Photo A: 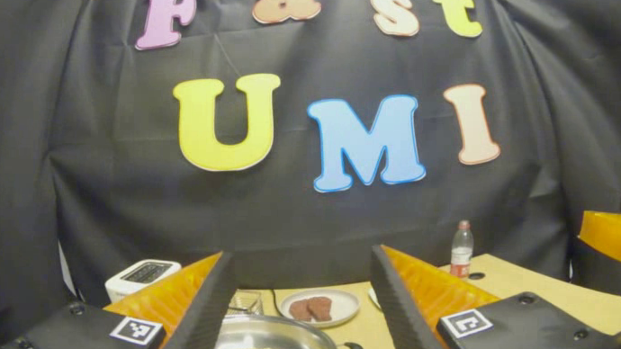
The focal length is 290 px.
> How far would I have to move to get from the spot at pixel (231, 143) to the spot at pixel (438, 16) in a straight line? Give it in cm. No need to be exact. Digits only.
104
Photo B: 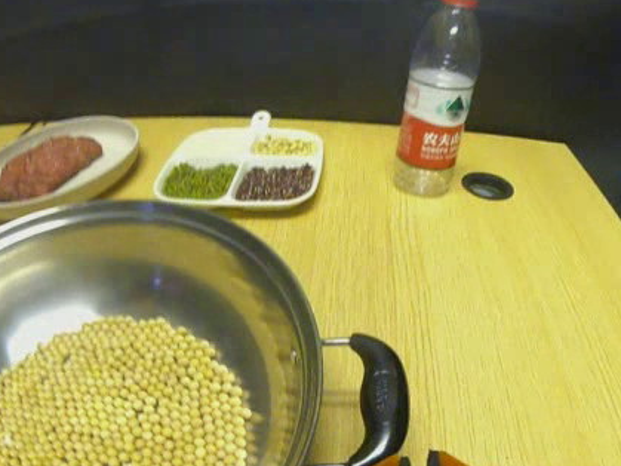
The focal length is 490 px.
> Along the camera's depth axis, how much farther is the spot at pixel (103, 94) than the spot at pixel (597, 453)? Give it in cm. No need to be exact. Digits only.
41
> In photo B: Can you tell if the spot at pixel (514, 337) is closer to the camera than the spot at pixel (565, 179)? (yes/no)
Yes.
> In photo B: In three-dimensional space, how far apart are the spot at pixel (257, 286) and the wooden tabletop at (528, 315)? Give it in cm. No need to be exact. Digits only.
20
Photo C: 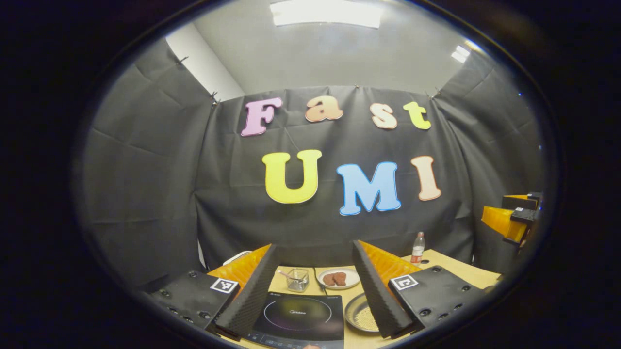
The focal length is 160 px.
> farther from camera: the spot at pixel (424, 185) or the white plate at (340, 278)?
spot at pixel (424, 185)
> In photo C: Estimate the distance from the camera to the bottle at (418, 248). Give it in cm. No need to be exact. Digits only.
58
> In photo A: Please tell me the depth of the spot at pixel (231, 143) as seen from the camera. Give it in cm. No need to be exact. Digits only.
88
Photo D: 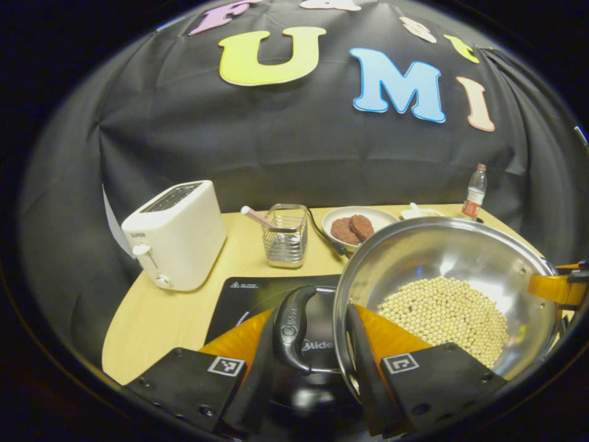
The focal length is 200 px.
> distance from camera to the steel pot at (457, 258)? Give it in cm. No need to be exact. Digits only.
20
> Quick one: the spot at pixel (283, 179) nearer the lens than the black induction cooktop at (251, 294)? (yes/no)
No.
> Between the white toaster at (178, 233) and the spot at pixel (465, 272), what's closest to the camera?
spot at pixel (465, 272)
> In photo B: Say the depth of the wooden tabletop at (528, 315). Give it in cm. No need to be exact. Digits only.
31
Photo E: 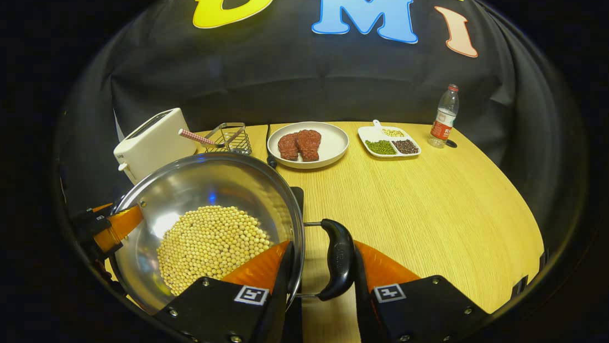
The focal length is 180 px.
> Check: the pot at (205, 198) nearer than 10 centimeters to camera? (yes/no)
No.
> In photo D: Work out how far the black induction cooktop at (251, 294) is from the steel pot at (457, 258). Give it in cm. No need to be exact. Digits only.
31
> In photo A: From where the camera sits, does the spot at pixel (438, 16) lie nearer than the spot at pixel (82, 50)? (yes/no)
No.
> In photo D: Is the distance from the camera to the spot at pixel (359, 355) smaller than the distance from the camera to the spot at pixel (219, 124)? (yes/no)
Yes.
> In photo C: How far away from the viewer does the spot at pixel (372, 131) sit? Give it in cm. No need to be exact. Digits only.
95
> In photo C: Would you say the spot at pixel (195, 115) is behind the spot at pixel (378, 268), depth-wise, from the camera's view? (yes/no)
Yes.
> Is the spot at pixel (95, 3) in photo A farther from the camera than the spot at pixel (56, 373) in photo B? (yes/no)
Yes.
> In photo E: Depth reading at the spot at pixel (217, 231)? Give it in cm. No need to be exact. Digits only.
20
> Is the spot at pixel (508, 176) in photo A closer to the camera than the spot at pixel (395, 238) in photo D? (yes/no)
No.
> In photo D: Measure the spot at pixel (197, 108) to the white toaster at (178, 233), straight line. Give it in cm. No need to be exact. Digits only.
46
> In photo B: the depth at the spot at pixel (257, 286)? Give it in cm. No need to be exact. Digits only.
26
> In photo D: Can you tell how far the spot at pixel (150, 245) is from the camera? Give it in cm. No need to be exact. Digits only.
27
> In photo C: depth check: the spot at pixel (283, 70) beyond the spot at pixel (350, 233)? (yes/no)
Yes.
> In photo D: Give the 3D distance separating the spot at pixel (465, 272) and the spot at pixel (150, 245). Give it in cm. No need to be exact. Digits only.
50
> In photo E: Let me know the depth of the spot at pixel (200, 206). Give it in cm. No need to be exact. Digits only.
24
